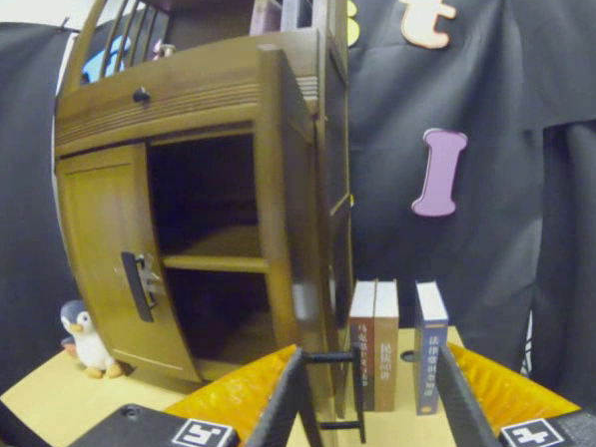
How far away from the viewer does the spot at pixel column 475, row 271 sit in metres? 0.927 m
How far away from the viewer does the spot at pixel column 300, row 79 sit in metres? 0.388 m
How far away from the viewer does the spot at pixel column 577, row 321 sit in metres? 0.500 m
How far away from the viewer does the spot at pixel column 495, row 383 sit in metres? 0.087 m
